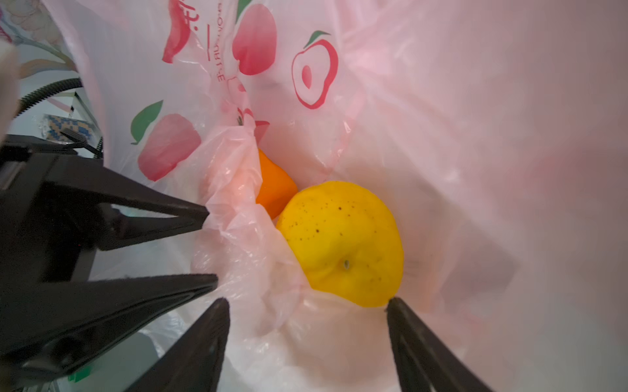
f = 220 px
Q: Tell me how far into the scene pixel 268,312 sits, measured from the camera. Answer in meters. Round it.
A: 0.11 m.
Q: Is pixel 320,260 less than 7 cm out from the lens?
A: No.
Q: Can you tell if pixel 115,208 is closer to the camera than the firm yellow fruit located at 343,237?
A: No.
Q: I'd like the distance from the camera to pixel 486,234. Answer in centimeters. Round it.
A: 13 cm.
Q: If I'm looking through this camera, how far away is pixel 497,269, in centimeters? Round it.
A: 13 cm.
